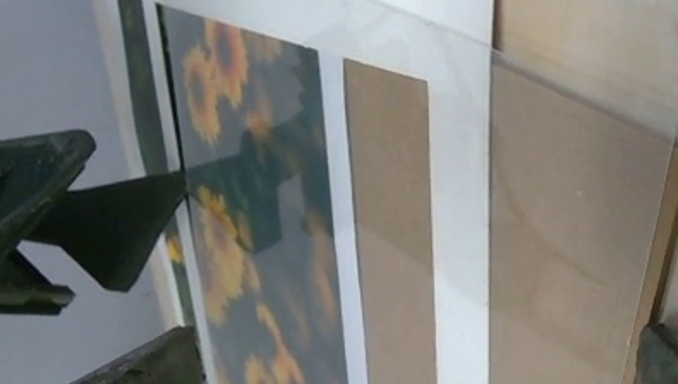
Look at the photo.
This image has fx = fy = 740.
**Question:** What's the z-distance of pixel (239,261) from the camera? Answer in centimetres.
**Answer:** 37.9 centimetres.

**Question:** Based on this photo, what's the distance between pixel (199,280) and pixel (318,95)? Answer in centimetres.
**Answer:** 24.2 centimetres.

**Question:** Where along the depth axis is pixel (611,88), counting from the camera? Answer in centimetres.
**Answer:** 13.5 centimetres.

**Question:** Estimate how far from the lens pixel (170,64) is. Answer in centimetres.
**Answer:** 40.6 centimetres.

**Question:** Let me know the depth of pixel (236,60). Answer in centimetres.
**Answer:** 31.6 centimetres.

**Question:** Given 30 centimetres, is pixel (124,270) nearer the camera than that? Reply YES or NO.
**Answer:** NO.

